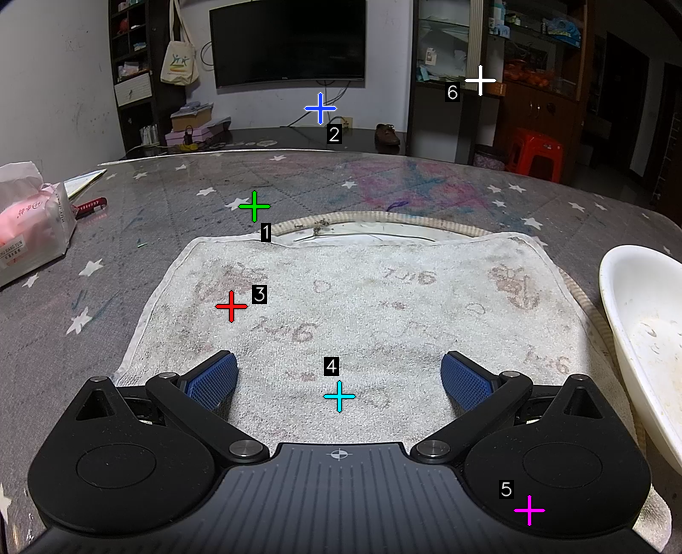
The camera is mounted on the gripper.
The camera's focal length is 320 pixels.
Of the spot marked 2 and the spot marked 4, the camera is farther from the spot marked 2.
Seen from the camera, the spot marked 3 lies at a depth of 18.6 cm.
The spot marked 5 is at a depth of 3.7 cm.
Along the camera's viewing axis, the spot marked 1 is 28.5 cm out.
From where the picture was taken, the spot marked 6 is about 133.6 cm away.
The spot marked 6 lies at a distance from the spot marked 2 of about 105.6 cm.
